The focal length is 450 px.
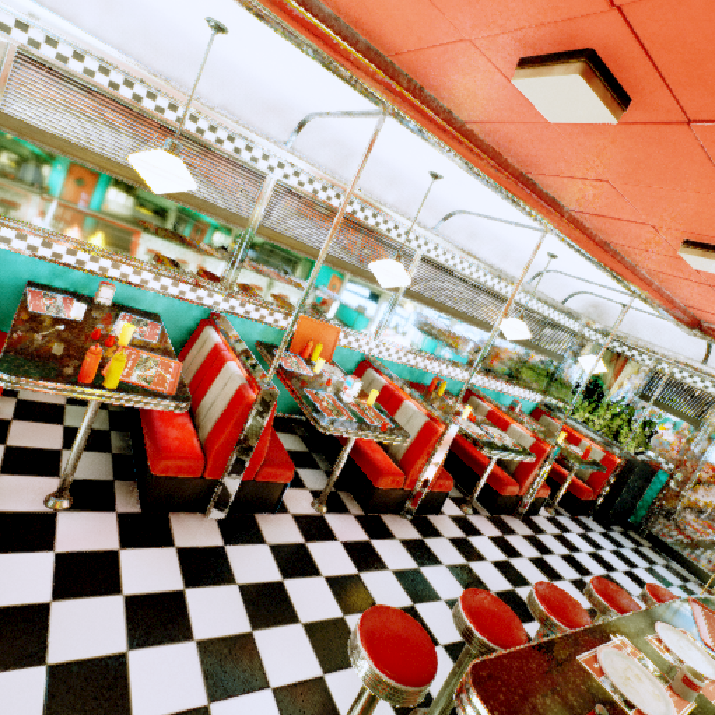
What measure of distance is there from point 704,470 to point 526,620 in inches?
187

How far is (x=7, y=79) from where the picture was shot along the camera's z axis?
3068mm

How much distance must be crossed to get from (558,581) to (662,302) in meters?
3.17

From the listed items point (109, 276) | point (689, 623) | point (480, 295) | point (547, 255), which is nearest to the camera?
point (689, 623)

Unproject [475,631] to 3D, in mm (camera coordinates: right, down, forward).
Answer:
(584, 1347, 2276)

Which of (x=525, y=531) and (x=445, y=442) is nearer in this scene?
(x=445, y=442)

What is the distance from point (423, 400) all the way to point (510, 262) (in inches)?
101

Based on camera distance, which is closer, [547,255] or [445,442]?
[445,442]

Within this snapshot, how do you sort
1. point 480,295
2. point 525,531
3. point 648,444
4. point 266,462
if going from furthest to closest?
point 648,444 → point 480,295 → point 525,531 → point 266,462

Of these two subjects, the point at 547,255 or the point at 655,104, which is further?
the point at 547,255

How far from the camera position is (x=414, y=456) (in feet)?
14.6

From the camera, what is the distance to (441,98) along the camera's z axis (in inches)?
99.1

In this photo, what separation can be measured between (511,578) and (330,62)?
4.56 metres

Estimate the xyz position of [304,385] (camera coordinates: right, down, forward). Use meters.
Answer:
(-0.48, 0.25, 4.14)

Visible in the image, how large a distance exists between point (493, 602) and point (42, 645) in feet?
7.23

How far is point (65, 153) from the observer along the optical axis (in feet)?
11.0

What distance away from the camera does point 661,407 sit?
24.0 feet

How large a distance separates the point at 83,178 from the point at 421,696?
4053mm

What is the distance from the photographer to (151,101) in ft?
11.4

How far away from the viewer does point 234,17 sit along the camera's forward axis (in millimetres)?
2438

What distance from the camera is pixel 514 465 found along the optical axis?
577 centimetres

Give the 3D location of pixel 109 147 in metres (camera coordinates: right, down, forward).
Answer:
(-1.94, -1.65, 3.47)

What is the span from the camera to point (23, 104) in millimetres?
3135
